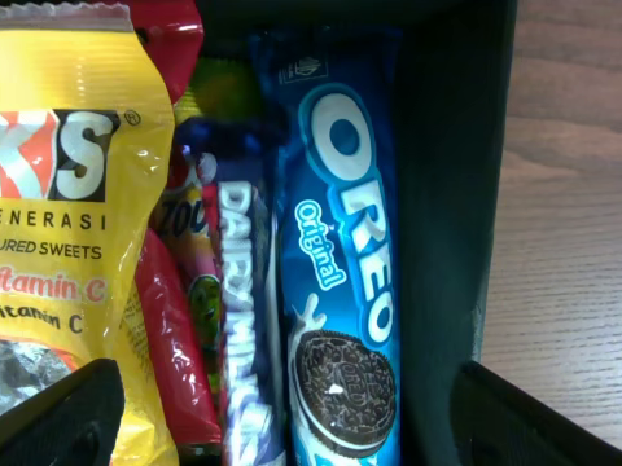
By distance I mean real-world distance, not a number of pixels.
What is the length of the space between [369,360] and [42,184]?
111 mm

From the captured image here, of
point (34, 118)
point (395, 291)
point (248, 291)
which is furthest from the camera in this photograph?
point (395, 291)

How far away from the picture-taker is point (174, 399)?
129 mm

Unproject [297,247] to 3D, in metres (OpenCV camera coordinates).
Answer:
(-0.005, 0.005, 0.143)

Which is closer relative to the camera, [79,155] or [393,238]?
[79,155]

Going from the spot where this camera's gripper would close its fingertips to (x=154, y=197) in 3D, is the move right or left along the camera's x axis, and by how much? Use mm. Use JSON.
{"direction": "left", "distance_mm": 26}

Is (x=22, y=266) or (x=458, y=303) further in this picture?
(x=458, y=303)

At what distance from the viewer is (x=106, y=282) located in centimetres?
8.8

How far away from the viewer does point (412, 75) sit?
5.65 inches

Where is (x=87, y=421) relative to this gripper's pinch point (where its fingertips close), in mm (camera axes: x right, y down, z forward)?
(-36, 3, -17)

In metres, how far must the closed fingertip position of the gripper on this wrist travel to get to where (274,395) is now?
0.05

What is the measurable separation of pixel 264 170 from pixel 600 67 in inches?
6.43

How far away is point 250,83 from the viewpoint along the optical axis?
0.495 ft

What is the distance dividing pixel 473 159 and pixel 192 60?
0.287 feet

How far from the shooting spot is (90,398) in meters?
0.08

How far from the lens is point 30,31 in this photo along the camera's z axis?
7.3 cm

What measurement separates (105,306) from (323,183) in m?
0.08

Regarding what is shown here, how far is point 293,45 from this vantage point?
13.9 cm

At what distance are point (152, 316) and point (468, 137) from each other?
0.11 metres

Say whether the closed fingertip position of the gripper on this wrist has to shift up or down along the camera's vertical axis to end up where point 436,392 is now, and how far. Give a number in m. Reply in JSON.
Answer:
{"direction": "down", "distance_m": 0.021}

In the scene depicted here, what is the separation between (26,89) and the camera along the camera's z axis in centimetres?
8.0

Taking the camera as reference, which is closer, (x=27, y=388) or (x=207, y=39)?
(x=27, y=388)

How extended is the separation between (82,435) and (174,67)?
3.92 inches

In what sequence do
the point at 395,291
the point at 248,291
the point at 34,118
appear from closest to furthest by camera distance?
the point at 34,118, the point at 248,291, the point at 395,291

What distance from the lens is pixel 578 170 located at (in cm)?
20.6

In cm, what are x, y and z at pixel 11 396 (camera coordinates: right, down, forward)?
(-7.2, 3.9, 9.5)

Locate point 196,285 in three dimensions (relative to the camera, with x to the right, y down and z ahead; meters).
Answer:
(-0.039, 0.018, 0.141)
